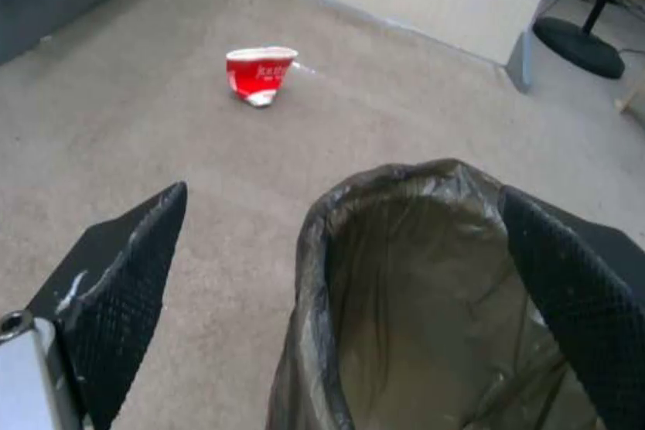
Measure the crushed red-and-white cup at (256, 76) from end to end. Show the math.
Physical size ≈ 12.2 cm
Edges: (227, 76), (284, 76)
Apparent size = 284 - 227 = 57 px
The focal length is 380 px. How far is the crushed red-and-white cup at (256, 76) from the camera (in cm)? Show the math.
Distance from the camera = focal length · physical size / apparent size = 380 · 12.2 / 57 = 81.3 cm
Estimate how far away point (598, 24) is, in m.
2.200
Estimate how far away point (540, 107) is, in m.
1.198
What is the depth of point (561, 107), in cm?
123.7
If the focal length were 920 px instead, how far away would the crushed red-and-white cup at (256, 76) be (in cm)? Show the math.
Distance from the camera = focal length · physical size / apparent size = 920 · 12.2 / 57 = 196.9 cm
